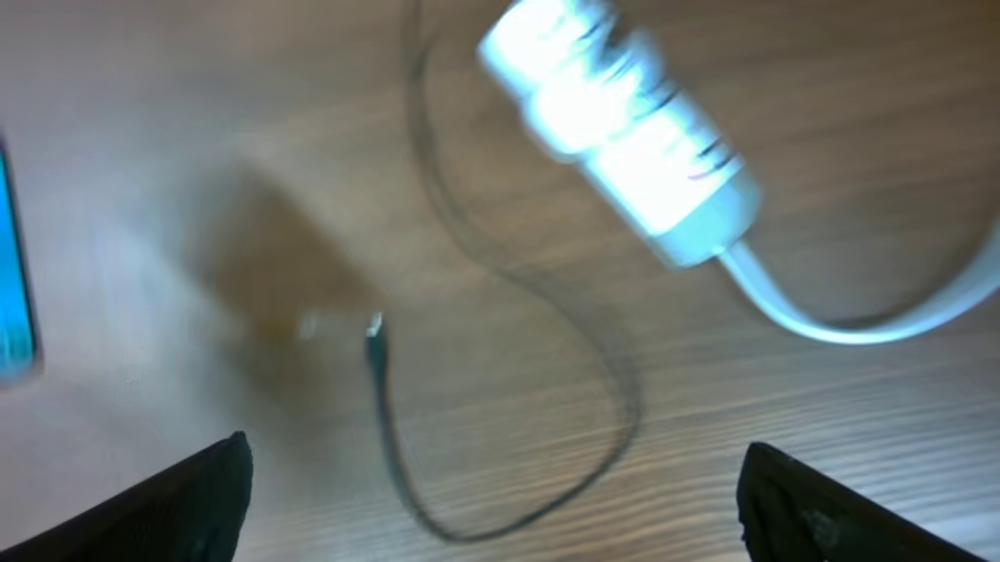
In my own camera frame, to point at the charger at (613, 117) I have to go up.
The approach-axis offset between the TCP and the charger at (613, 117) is 9.5 inches.
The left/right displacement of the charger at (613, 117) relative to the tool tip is 2.7 inches right.
